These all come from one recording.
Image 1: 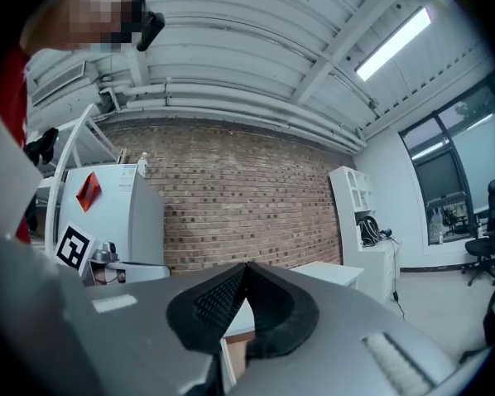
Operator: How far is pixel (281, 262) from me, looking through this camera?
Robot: 3.8 ft
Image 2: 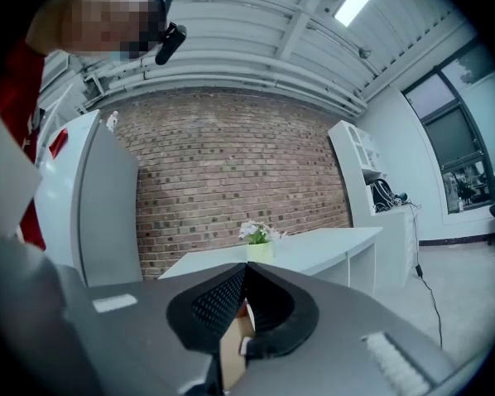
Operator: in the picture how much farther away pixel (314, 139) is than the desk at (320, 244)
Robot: 2.5 ft
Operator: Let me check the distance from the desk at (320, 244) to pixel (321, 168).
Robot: 3.3 ft
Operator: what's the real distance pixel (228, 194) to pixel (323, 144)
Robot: 4.5 ft
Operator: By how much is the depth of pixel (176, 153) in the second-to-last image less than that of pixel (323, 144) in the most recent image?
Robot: 0.8 ft
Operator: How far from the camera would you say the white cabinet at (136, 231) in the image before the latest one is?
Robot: 1.5 ft
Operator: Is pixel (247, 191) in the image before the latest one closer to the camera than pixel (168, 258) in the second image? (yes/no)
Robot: no
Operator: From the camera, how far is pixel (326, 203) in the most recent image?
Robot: 3.9 ft
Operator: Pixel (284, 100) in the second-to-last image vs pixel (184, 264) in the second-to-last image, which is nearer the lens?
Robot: pixel (184, 264) in the second-to-last image
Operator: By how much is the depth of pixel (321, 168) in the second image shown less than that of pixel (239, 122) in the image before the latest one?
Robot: 0.7 ft
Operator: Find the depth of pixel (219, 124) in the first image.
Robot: 4.6 ft
